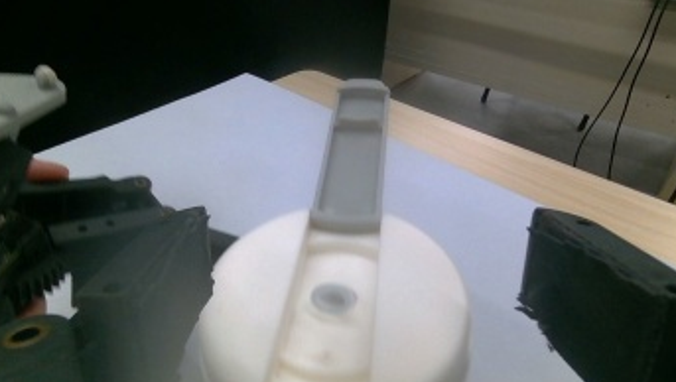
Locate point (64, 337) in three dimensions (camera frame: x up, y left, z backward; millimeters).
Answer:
(-20, 37, -57)

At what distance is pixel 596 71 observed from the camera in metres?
1.23

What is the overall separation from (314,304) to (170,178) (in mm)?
282

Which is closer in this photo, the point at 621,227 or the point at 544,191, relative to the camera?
the point at 621,227

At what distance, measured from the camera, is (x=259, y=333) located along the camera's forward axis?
0.373 ft

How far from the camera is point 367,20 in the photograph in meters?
1.23

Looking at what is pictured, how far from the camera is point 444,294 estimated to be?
0.394ft

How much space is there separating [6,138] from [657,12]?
136.7 centimetres

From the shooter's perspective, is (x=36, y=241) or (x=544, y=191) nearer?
(x=36, y=241)

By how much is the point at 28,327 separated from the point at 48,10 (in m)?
0.74

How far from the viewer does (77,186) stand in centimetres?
16.4

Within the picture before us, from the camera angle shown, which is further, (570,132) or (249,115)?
(570,132)

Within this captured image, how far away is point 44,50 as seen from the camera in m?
0.64

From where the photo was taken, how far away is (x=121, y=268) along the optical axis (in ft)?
0.23

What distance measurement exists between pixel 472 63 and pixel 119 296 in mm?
1533

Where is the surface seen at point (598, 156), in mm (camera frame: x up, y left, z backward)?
(121, -923, -1537)

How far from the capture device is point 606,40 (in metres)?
1.18
